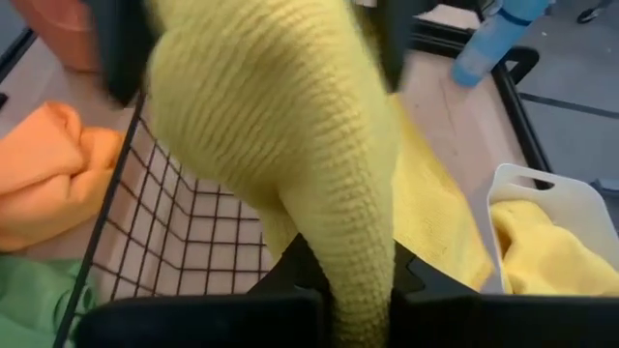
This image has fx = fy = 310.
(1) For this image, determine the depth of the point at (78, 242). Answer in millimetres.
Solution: Relative to the camera, the point at (78, 242) sits at a depth of 297 millimetres.
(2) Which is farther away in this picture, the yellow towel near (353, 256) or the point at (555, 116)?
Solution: Between the yellow towel near (353, 256) and the point at (555, 116), the greater distance from the camera belongs to the point at (555, 116).
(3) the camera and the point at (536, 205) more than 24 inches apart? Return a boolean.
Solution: False
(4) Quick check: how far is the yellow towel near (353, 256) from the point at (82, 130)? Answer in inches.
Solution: The real-world distance between the yellow towel near (353, 256) and the point at (82, 130) is approximately 14.2 inches.
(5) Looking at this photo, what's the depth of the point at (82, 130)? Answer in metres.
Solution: The point at (82, 130) is at a depth of 0.321 metres.
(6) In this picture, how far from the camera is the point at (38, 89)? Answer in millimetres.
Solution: The estimated depth of the point at (38, 89) from the camera is 371 millimetres.
